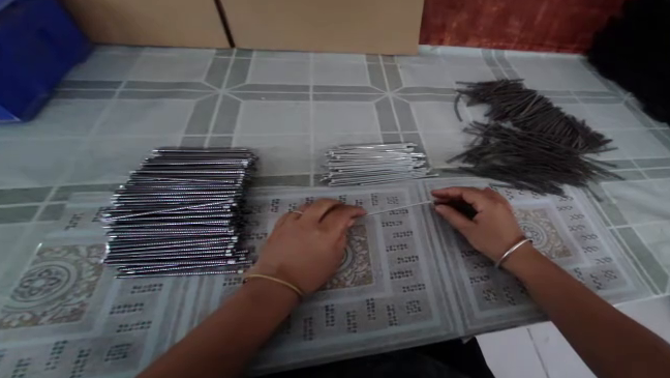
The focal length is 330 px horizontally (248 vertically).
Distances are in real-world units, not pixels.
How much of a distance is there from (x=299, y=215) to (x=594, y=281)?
361mm

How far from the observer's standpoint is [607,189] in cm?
42.0

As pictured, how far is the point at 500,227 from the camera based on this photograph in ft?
1.09

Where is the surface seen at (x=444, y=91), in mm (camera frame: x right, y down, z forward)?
(202, -244, 581)

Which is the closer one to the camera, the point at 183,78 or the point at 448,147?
the point at 448,147

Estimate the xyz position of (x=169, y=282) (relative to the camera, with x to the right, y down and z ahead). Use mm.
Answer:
(-152, 120, 390)

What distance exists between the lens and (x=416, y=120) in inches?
20.94

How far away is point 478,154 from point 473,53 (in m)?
0.40

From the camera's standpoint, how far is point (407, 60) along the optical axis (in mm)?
651

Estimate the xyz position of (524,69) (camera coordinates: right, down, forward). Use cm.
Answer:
(41.4, -35.7, 63.5)

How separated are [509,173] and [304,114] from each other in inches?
13.48

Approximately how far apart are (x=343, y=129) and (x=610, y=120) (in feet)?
1.73

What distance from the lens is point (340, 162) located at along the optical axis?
0.46m

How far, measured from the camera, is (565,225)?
386mm

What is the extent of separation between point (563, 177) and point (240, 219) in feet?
1.49

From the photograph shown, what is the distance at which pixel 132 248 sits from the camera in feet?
1.32

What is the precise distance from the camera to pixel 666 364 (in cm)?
21.8

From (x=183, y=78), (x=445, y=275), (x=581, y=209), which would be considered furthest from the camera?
(x=183, y=78)

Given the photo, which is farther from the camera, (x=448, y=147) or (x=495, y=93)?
(x=495, y=93)

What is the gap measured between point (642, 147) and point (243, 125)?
0.70 m

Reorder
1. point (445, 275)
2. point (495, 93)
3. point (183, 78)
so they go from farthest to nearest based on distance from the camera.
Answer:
point (183, 78) → point (495, 93) → point (445, 275)

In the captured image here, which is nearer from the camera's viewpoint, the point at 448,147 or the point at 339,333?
the point at 339,333

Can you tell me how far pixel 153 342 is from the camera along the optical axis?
1.164 feet
